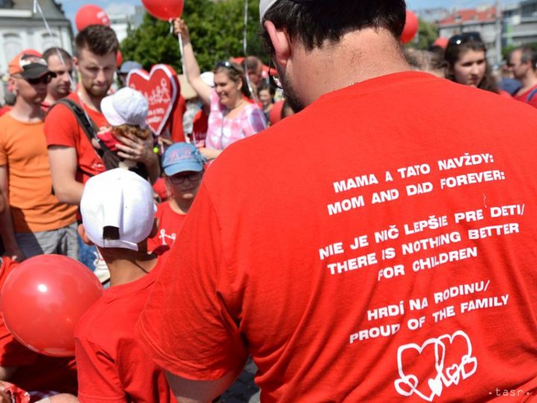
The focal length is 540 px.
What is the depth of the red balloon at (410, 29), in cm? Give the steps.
Edge pixels: (412, 11), (405, 44)
Actual size ≈ 33.8 cm
Size in the image = √((412 − 405)² + (44 − 11)²) = 34 px
Depth = focal length × actual size / size in the image = 540 × 33.8 / 34 = 536.8 cm
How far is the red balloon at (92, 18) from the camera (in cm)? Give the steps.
Edge pixels: (74, 20), (110, 20)
Actual size ≈ 35.8 cm
Size in the image = 110 − 74 = 36 px
Depth = focal length × actual size / size in the image = 540 × 35.8 / 36 = 537.0 cm
